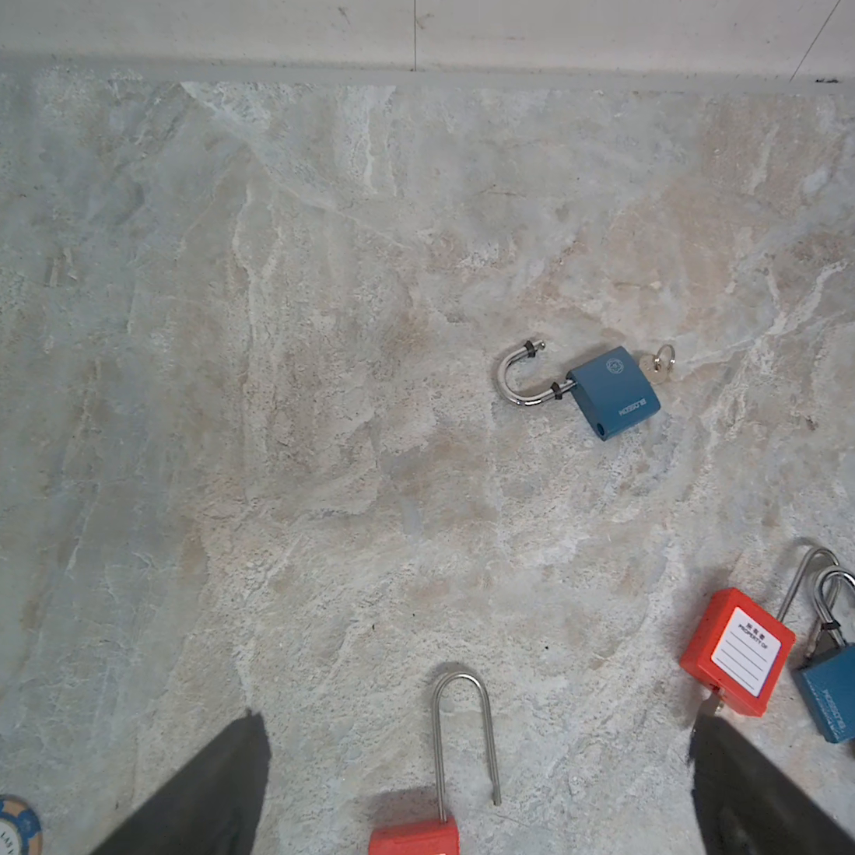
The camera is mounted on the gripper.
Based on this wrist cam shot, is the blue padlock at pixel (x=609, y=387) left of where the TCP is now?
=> No.
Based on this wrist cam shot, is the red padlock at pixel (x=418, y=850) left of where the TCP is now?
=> Yes.
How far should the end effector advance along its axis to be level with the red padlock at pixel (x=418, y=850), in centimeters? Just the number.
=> 6.6
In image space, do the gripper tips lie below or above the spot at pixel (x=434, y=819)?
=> Above.
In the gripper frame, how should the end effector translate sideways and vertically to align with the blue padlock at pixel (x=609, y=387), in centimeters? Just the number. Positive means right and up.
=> (8.2, -2.3)
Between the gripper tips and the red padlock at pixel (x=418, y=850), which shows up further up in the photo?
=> The gripper tips.
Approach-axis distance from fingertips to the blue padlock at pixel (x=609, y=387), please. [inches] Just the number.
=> 9.0
